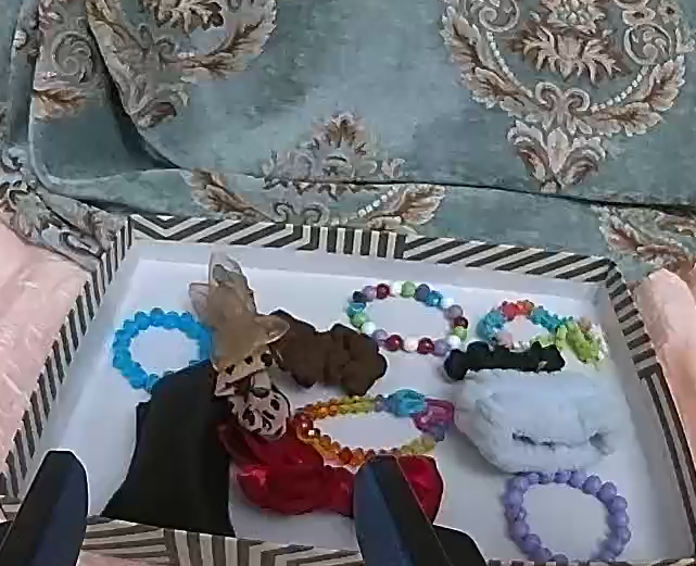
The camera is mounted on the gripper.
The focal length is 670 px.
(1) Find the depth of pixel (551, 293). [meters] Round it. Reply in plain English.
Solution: Pixel (551, 293) is at a depth of 0.45 meters.
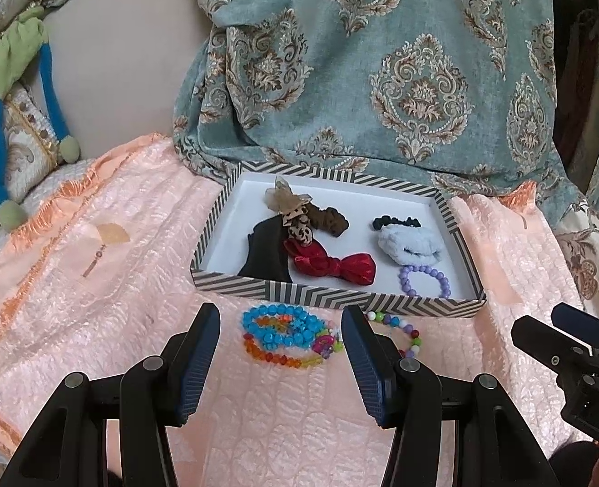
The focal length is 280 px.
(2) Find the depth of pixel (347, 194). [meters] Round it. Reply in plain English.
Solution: Pixel (347, 194) is at a depth of 0.44 meters.
